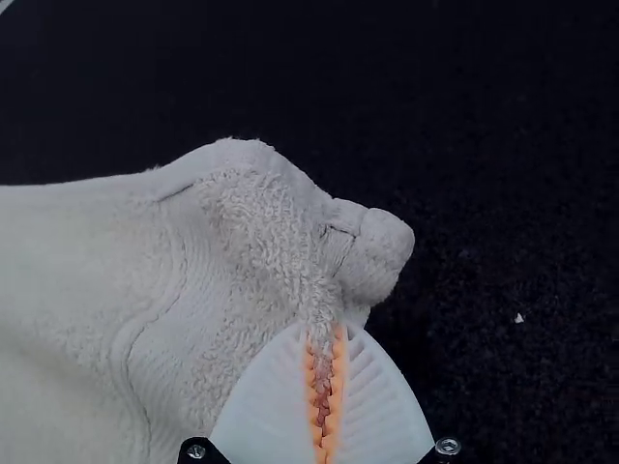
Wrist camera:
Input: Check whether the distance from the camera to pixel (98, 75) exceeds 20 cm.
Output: Yes
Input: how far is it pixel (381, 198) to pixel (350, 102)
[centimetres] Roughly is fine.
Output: 5 cm
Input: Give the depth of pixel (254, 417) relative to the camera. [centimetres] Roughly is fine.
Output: 10 cm
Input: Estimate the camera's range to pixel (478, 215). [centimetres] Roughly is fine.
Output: 16 cm
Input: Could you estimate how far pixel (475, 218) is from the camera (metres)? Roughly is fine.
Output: 0.16 m
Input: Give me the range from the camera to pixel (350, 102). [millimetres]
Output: 202 mm
